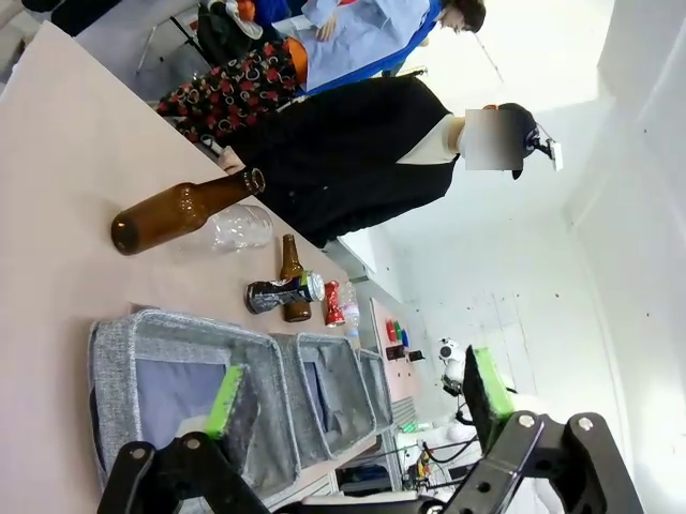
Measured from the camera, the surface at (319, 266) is 3.6 feet away.
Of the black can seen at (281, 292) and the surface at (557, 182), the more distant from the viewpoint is the surface at (557, 182).
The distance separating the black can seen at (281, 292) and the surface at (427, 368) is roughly 10.0 feet.
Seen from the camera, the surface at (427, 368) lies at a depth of 11.2 feet.
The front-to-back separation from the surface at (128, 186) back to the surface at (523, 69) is 5.5 feet.
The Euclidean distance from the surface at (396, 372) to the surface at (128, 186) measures 6.8 feet.
